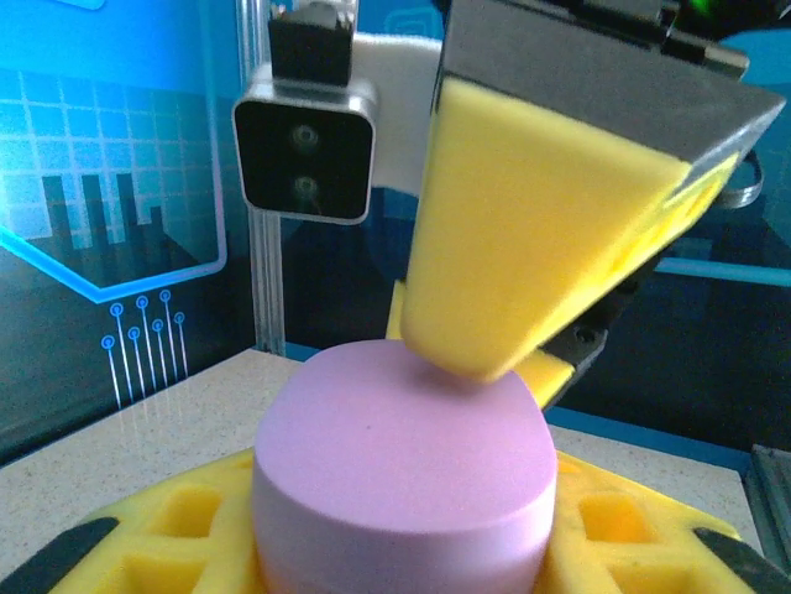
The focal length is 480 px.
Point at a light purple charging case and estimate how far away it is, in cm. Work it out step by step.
Location: (402, 470)
Edges: (255, 467), (556, 467)
Size in the image = 556 - 255 = 301 px
Physical size: about 3.5 cm
Distance = focal length * physical size / size in the image = 480 * 3.5 / 301 = 5.6 cm
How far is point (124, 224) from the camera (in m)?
0.615
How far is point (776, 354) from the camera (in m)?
0.537
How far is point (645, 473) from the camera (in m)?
0.516
